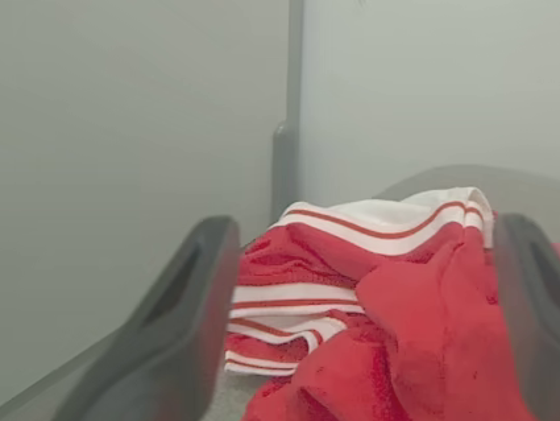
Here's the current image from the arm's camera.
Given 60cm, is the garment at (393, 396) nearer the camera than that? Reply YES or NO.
YES
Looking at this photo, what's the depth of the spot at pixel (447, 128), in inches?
It's 31.9in away.
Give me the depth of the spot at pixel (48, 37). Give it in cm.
The camera is 62.5cm from the spot at pixel (48, 37).
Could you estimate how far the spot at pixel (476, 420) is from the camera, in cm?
Its depth is about 22.7cm.
